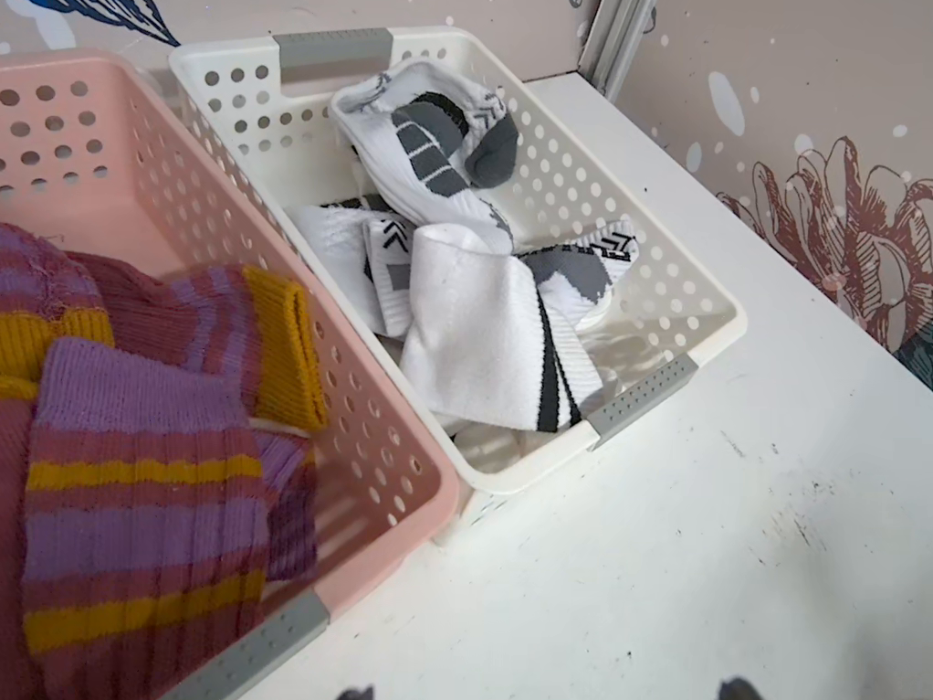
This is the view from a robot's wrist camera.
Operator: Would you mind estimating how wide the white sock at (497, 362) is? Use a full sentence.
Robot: The real width of the white sock at (497, 362) is roughly 85 millimeters.
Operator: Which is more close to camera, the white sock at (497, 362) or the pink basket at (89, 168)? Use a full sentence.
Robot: Of the two, the white sock at (497, 362) and the pink basket at (89, 168), the one nearest the camera is the white sock.
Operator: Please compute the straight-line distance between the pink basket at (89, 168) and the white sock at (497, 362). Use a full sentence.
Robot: As the crow flies, the pink basket at (89, 168) to the white sock at (497, 362) is 259 millimeters.
